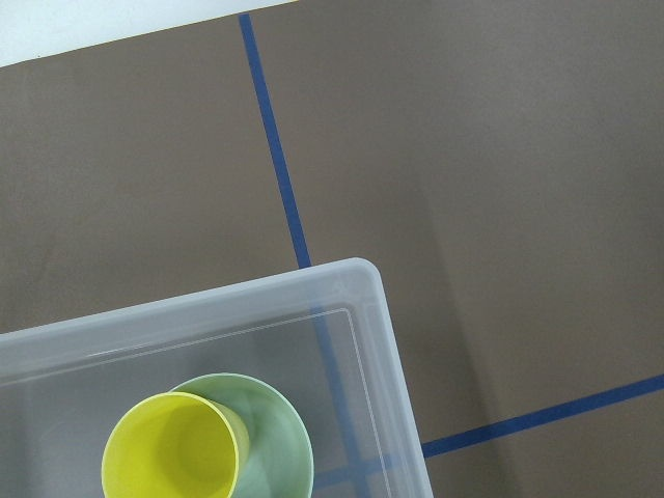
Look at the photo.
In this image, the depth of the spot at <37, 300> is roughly 0.378 meters.
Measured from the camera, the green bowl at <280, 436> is 0.348 meters away.
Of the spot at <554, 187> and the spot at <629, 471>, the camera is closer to the spot at <629, 471>.
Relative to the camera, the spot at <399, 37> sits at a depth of 0.433 meters.
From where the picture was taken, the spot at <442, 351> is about 0.366 meters away.
